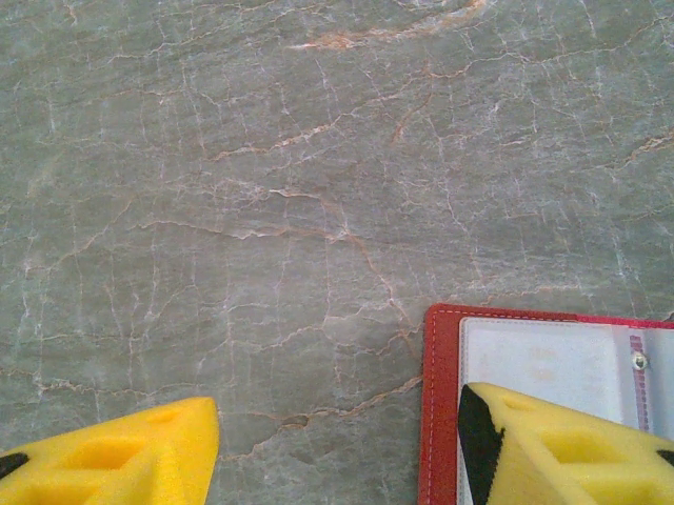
How much further from the lens than the point at (477, 390) is the pale pocket @ (537, 358)? Report lengths in mm. Roughly is fine.
Answer:
~79 millimetres.
Tell me which of the point at (142, 23) and the point at (373, 155) is more distant from the lens.
Answer:
The point at (142, 23).
Is distance camera to the point at (225, 196) smaller than 440 millimetres? (Y/N)
Answer:
Y.
Please give distance of the point at (344, 94) from the pale pocket @ (537, 358). Report lengths in mm. Roughly is fine.
Answer:
~146 millimetres.
Measure the straight-line distance from the point at (479, 31) to the point at (225, 196). Report lengths in mm. Roughly is fine.
Answer:
~147 millimetres.
The point at (344, 94): less than 100 millimetres from camera? (Y/N)
Answer:
N.
Camera-to-point at (479, 31) range? Report lengths in mm. Roughly is fine.
Answer:
~201 millimetres.
What's the depth of the point at (575, 43) in this frame? Report lengths in mm. Roughly is fine.
Answer:
~194 millimetres.
